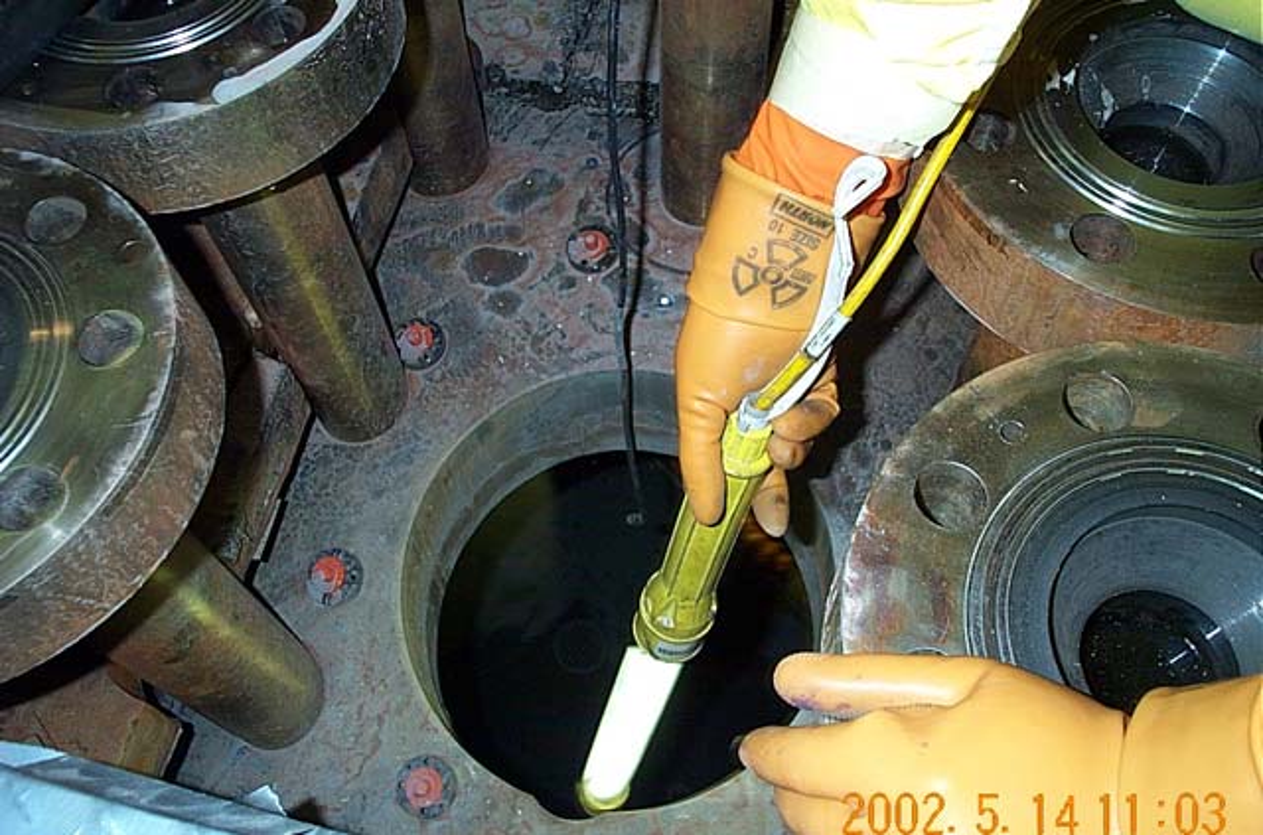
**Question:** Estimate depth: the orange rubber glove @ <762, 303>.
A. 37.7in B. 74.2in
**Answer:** A.

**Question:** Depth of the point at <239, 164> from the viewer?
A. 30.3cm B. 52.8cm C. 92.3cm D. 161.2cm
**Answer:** C.

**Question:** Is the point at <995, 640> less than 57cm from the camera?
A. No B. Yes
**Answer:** A.

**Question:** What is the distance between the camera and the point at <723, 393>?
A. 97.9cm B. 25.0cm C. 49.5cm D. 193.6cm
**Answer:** A.

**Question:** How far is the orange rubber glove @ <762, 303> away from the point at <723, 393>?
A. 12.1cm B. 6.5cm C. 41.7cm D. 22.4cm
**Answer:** B.

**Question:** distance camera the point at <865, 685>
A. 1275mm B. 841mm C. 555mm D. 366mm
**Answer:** B.

